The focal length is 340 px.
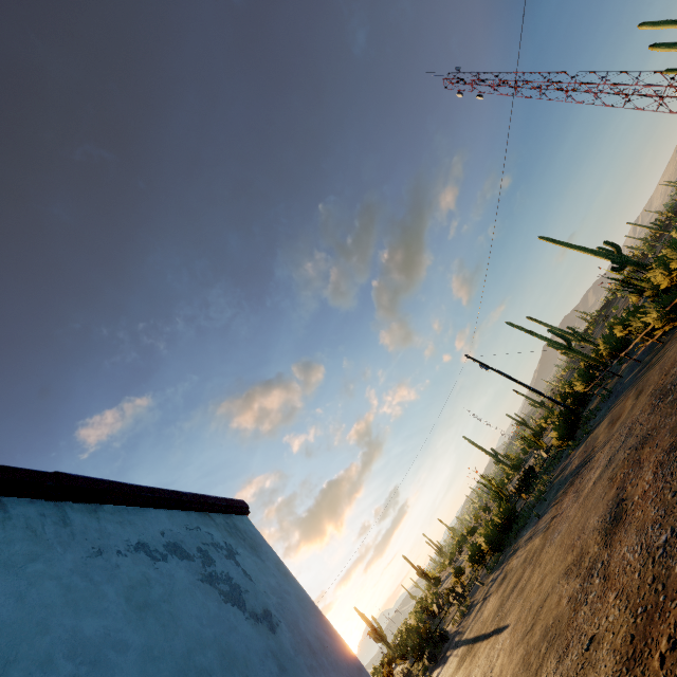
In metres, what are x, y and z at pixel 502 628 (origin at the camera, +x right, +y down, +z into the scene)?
(5.19, 9.15, 10.67)

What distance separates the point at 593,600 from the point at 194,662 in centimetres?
703

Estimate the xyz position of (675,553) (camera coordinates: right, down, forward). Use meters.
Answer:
(4.54, 2.90, 4.56)

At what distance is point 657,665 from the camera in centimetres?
370

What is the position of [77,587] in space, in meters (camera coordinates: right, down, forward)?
(-1.85, 1.77, 2.40)

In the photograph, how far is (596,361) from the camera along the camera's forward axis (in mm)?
29812

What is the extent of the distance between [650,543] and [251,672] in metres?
6.10

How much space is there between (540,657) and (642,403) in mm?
9325

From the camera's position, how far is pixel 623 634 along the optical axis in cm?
457

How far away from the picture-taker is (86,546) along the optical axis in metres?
2.75

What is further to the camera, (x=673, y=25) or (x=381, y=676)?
(x=381, y=676)

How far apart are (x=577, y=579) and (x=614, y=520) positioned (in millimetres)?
1473

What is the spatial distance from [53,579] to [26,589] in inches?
7.5

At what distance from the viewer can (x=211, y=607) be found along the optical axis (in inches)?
124

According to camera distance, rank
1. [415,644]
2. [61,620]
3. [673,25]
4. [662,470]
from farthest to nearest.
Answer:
[415,644] > [673,25] > [662,470] > [61,620]

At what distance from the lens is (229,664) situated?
2.74 meters

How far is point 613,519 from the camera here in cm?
733

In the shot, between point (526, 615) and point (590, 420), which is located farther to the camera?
point (590, 420)

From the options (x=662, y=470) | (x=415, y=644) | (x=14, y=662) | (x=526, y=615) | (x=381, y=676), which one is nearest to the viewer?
(x=14, y=662)

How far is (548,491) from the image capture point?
19.3 meters

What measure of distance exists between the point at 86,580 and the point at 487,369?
27817mm

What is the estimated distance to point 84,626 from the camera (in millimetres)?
2203

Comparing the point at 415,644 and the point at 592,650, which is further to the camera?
the point at 415,644
